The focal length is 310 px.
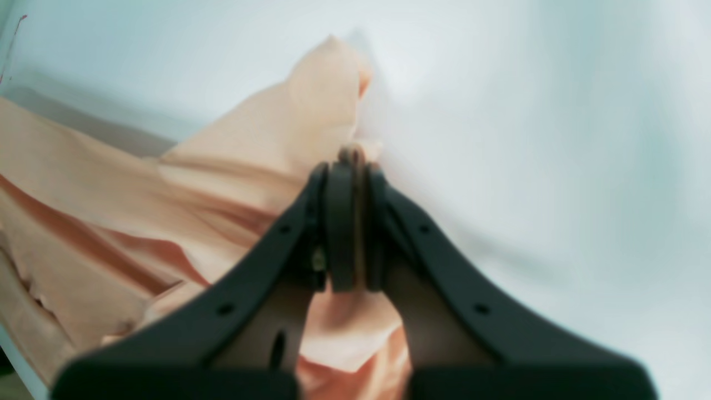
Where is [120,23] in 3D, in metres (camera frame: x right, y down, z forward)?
(-0.256, -0.193, 0.327)

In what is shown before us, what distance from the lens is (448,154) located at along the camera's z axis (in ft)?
0.568

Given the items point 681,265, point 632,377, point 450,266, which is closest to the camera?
point 632,377

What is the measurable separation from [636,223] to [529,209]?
0.043 metres

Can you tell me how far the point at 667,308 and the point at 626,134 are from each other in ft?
0.257

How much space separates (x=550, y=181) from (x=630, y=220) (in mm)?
36

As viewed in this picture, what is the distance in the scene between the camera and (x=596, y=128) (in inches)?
5.71

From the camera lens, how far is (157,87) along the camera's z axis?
0.287 meters

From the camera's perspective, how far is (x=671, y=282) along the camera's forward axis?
130mm

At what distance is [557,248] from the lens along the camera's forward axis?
148 millimetres

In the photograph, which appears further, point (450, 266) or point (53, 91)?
point (53, 91)

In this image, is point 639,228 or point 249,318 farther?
point 639,228

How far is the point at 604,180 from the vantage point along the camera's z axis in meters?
0.142

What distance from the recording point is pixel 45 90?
383 mm

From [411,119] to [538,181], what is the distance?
77mm

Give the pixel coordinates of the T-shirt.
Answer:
(223, 183)

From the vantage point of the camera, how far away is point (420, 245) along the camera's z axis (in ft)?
0.253

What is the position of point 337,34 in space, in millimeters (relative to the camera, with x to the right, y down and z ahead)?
(-13, -115, 210)
